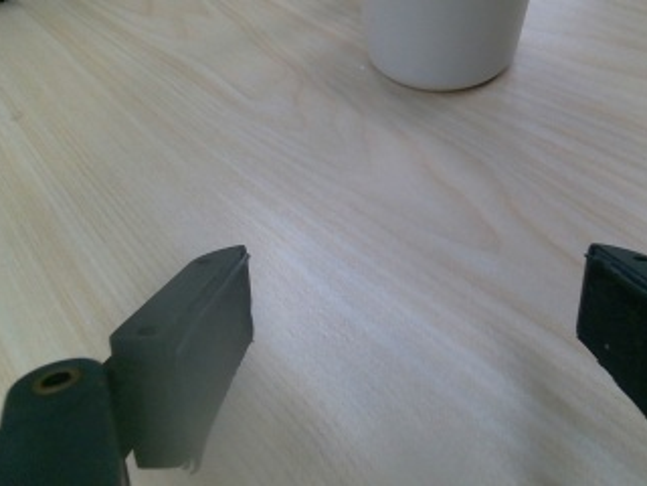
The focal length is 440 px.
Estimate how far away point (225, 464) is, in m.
0.113
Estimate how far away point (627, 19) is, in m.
0.215
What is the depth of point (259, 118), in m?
0.190
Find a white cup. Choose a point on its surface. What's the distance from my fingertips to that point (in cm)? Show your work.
Where the fingertips would meet: at (409, 276), depth: about 11.2 cm
White cup: at (443, 43), depth: about 16.9 cm
Forward = object depth - fingertip depth = 16.9 - 11.2 = 5.7 cm
Right of the fingertips: about 1.8 cm
Down from the fingertips: about -8.6 cm
Distance = sqrt(forward^2 + right^2 + down^2) = sqrt(5.7^2 + 1.8^2 + (-8.6)^2) = 10.5 cm
